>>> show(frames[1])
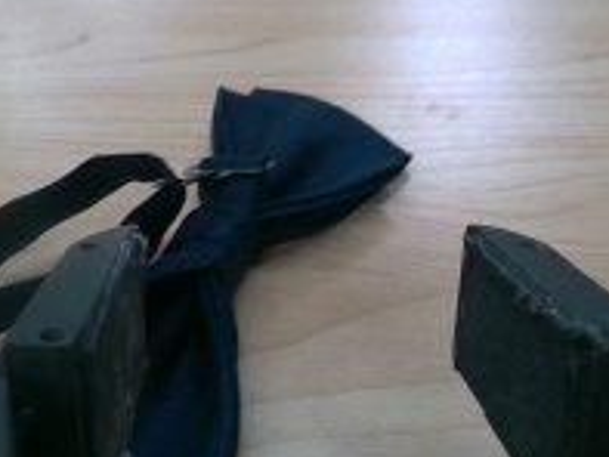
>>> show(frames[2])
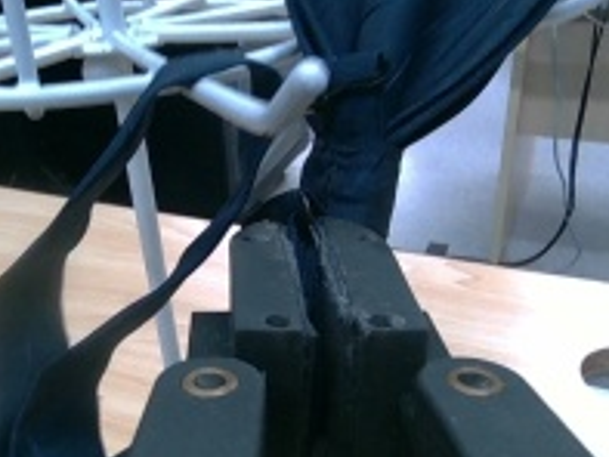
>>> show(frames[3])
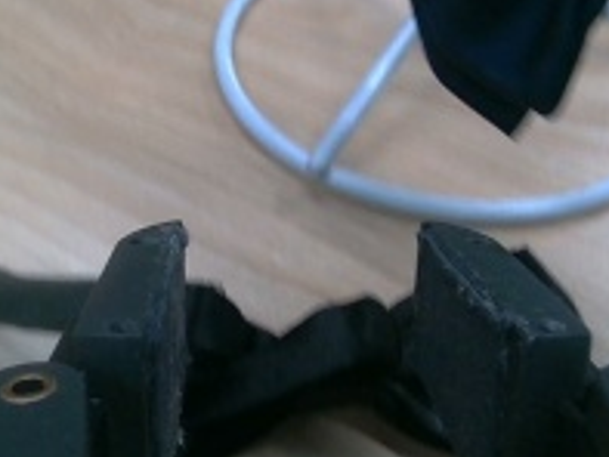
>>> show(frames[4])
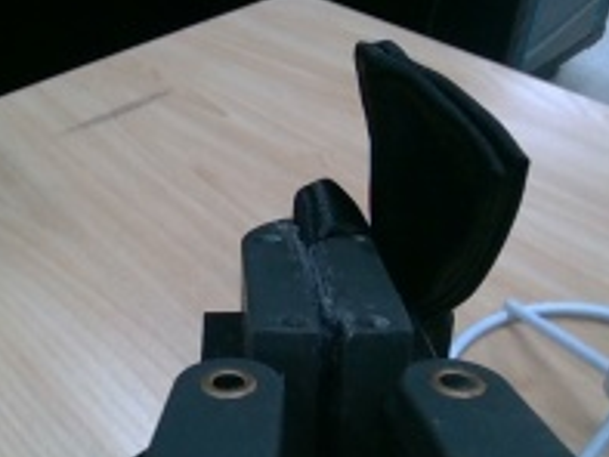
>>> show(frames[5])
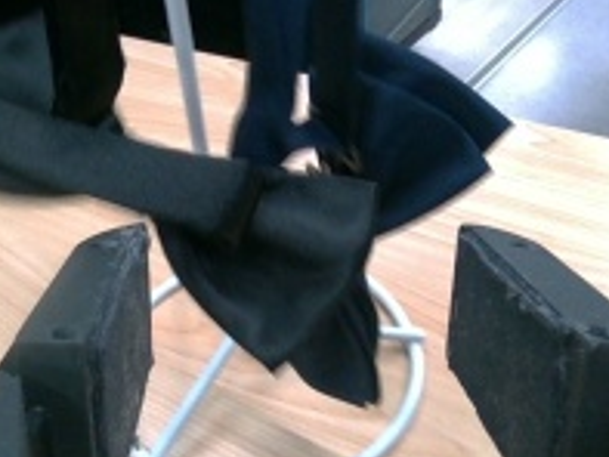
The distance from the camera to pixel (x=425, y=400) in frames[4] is 7cm.
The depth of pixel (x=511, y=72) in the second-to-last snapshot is 49cm.
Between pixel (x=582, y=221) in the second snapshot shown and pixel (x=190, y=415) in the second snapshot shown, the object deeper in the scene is pixel (x=582, y=221) in the second snapshot shown.
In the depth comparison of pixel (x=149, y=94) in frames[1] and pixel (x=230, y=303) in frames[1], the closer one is pixel (x=230, y=303) in frames[1].
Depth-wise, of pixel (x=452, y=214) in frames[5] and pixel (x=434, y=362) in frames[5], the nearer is pixel (x=434, y=362) in frames[5].
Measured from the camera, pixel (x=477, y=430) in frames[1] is 13cm away.
